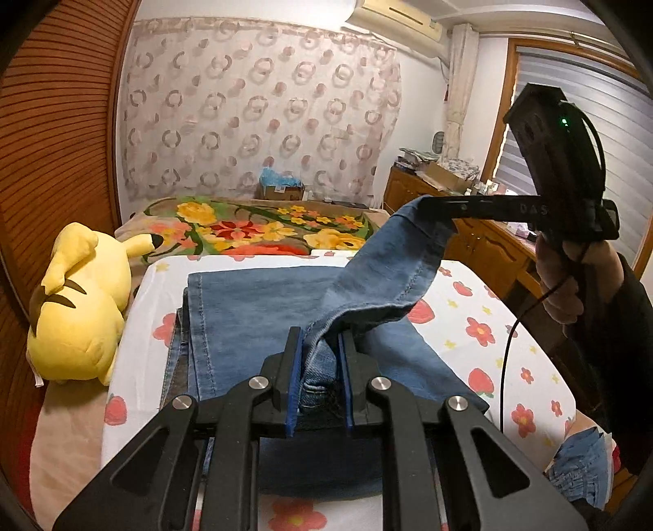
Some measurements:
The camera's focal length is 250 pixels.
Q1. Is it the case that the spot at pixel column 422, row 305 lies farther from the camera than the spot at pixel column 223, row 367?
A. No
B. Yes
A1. B

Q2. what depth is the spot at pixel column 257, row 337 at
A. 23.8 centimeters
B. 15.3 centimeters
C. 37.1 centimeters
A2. A

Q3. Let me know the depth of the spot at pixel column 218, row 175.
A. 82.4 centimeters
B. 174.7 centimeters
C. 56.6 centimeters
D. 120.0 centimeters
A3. B

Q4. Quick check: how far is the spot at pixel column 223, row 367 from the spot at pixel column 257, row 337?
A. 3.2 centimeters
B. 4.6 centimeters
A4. B

